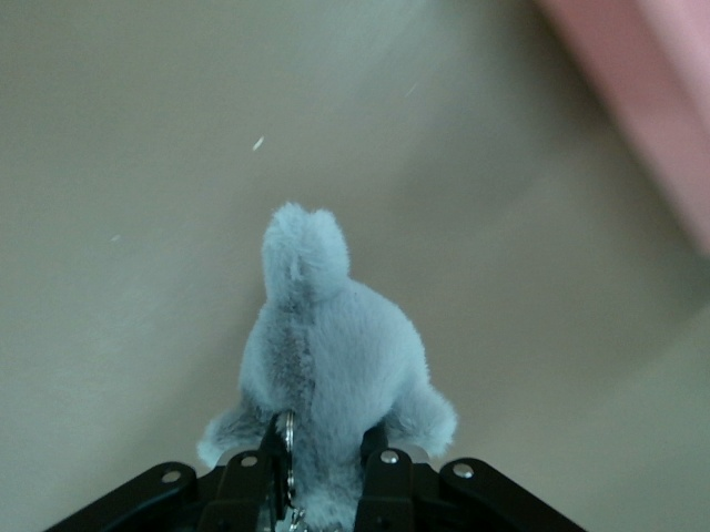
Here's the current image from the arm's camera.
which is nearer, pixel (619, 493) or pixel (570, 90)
Pixel (570, 90).
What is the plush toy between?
The black gripper jaws
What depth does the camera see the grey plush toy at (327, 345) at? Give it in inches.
5.3 inches.
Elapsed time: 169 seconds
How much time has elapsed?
169 seconds
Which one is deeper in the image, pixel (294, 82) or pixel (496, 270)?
Pixel (496, 270).
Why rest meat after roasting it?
Resting lets the juices settle back into the meat, so less runs out when it's cut.
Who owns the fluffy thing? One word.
Unknown
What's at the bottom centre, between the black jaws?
A fluffy plush toy
